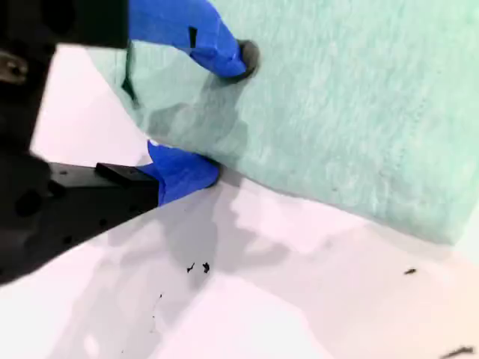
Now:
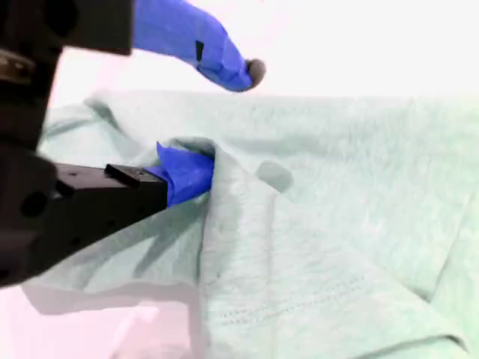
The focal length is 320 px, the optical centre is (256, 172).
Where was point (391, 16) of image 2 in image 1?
out of view
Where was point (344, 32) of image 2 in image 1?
out of view
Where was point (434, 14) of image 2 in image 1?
out of view
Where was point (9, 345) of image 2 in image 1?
[46, 134]
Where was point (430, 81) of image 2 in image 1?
out of view
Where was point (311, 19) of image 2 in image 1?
out of view
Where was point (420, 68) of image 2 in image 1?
out of view
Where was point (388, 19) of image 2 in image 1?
out of view
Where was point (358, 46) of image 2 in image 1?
out of view
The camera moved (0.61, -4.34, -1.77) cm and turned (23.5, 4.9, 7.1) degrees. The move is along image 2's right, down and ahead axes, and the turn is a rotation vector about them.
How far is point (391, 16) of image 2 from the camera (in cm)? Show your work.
Match in image 1: out of view, so can't triangulate
Estimated depth ~ 21.0 cm
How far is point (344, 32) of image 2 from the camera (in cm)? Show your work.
Match in image 1: out of view, so can't triangulate
Estimated depth ~ 22.1 cm
